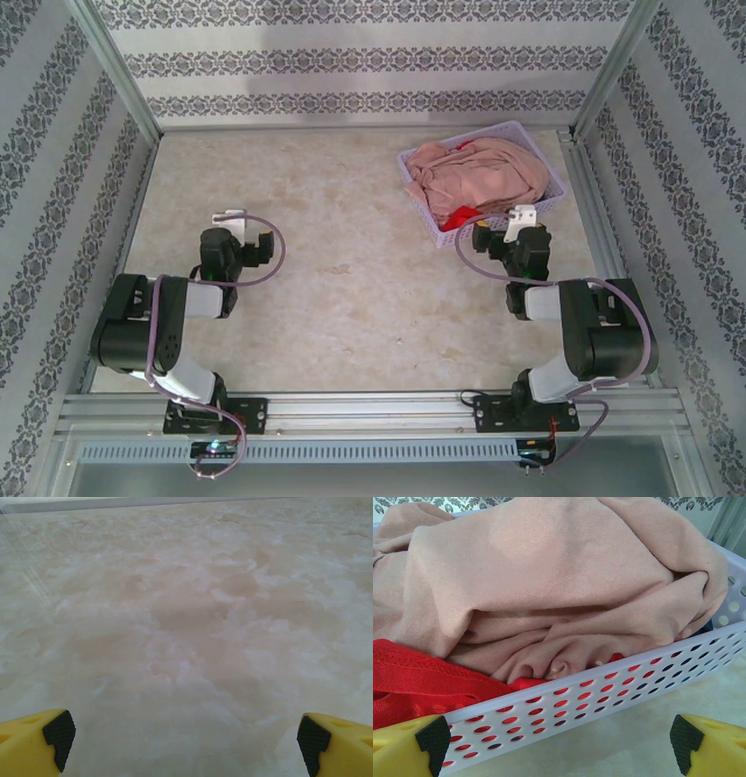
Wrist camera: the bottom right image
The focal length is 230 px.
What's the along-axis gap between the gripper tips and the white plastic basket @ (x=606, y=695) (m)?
Approx. 0.05 meters.

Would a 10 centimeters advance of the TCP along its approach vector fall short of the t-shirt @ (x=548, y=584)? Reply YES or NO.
NO.

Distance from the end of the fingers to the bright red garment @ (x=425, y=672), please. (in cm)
Approx. 7 centimeters.

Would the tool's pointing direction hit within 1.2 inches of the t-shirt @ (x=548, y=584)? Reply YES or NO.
NO.

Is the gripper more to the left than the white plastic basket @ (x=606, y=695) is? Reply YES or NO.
YES.

